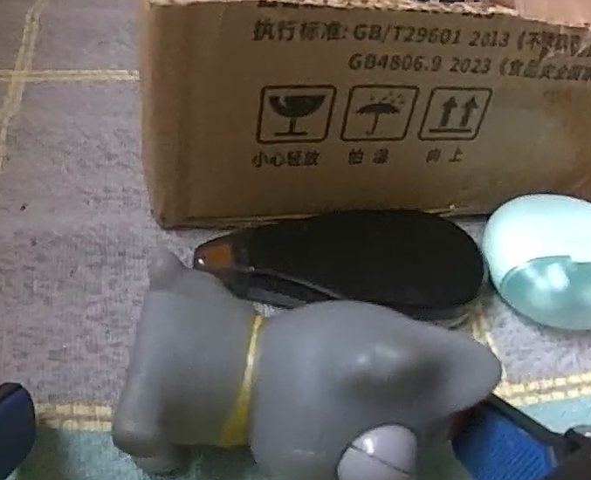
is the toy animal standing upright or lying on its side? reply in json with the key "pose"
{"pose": "lying on its side"}
Can you tell me which is farther away, the surface at (491, 222) or the grey rubber dog at (304, 393)?
The surface at (491, 222).
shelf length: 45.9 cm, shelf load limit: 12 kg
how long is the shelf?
45.9 cm
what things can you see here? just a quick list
cardboard box, grey toy animal, long black object, rounded mint object, patterned cloth, blue gripper fingers
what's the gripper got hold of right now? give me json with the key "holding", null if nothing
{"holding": null}
